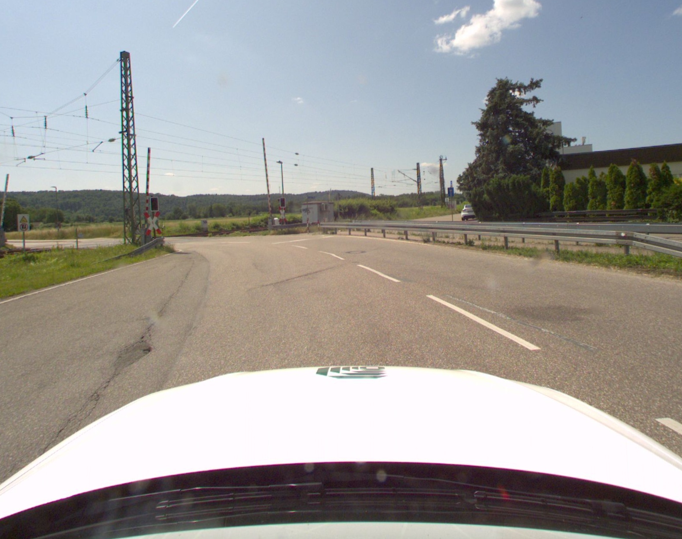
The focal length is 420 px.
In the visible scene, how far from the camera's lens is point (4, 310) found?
25.9 feet

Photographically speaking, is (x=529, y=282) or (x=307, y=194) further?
(x=307, y=194)

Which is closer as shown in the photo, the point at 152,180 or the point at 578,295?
the point at 578,295

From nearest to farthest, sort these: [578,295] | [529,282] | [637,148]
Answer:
[578,295]
[529,282]
[637,148]

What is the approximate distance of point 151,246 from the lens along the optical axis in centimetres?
1947

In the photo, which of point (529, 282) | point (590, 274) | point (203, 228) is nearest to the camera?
point (529, 282)

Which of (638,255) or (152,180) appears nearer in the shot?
(638,255)

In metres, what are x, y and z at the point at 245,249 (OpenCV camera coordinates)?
(-4.42, -0.98, 19.52)

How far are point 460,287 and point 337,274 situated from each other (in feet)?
10.4

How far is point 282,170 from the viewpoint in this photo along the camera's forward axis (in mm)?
32541

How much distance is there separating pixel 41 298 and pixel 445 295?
324 inches

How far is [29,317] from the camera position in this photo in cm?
702

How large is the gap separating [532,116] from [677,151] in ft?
29.1

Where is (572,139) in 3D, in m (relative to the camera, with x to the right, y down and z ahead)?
(15.08, -8.33, 26.19)

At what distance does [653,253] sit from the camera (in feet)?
29.2

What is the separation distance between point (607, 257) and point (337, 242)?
459 inches

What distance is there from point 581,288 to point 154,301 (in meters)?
7.64

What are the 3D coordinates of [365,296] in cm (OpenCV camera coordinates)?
(43, 44, 738)

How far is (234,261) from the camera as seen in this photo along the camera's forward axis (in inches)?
556

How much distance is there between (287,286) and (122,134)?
19.5 meters

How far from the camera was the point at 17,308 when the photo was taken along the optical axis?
794 cm

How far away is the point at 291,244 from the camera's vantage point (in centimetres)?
2021

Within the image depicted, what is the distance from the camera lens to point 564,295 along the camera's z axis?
7.06 m
